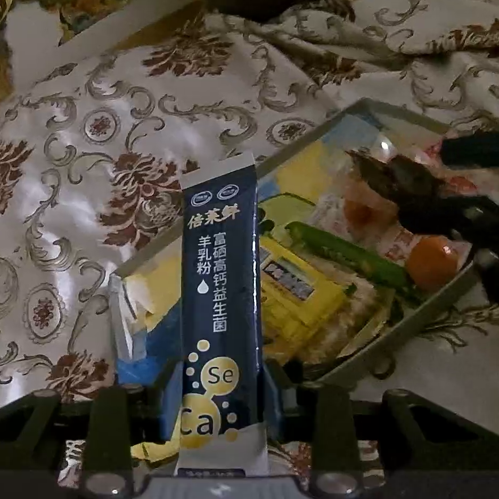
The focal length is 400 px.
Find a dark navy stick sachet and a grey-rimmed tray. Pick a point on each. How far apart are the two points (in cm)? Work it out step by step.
Dark navy stick sachet: pixel (220, 270), depth ≈ 17.2 cm
Grey-rimmed tray: pixel (403, 338), depth ≈ 22.9 cm
Gap across the image ≈ 12.3 cm
Depth gap = 22.9 - 17.2 = 5.7 cm
Straight-line distance = sqrt(gap across the image^2 + depth gap^2) = sqrt(12.3^2 + 5.7^2) = 13.6 cm
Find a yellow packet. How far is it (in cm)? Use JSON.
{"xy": [297, 292], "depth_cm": 26.3}
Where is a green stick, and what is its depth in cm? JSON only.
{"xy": [345, 254], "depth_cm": 28.8}
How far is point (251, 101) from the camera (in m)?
0.538
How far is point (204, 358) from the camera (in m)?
0.156
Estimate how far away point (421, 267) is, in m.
0.231
